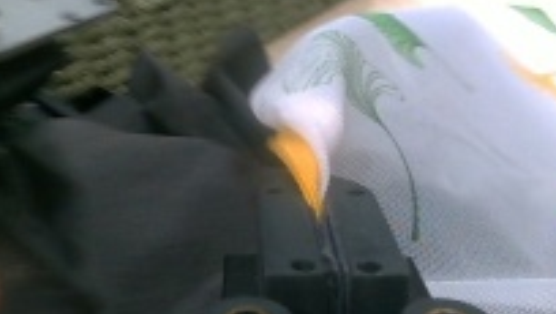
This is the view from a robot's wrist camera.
From the viewpoint of this photo, point (6,271) is 19.7 cm away.
The picture puts point (17,132) at a depth of 20.0 cm.
From where the picture was taken, point (189,15) is about 40.3 cm away.
From the lens, point (77,25) is about 18.9 cm away.
Point (64,31) is at a depth of 18.5 cm.
The distance from the camera to point (396,312) is 7.9 cm.
Point (162,34) is at a depth of 39.4 cm.
As the crow flies, point (17,132) to point (189,15) is 22.2 cm.
